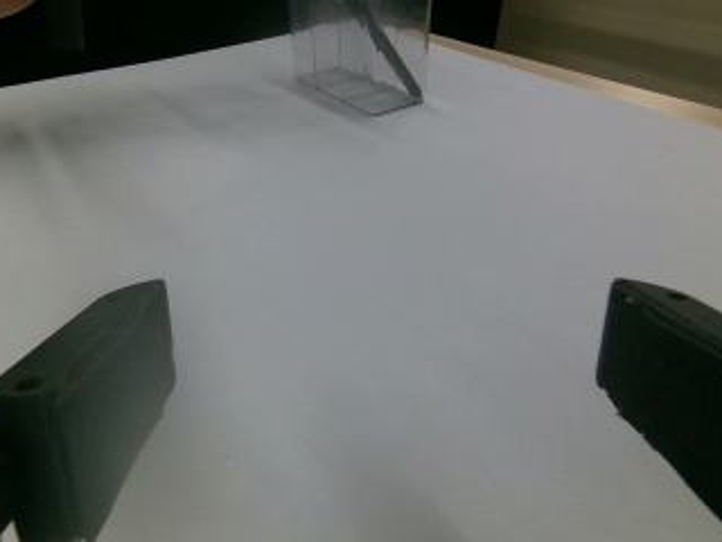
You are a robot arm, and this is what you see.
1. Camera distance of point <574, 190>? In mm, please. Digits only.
294
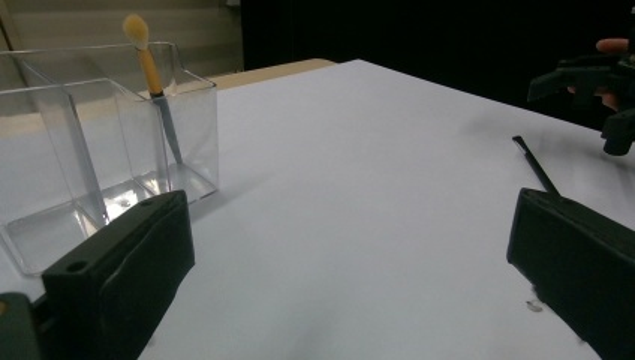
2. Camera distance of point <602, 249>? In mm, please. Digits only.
65
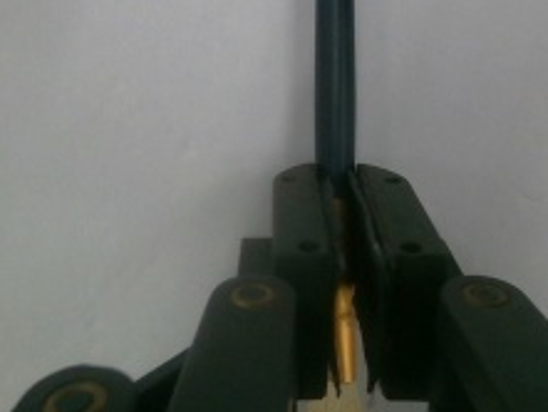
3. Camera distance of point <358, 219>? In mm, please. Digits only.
86
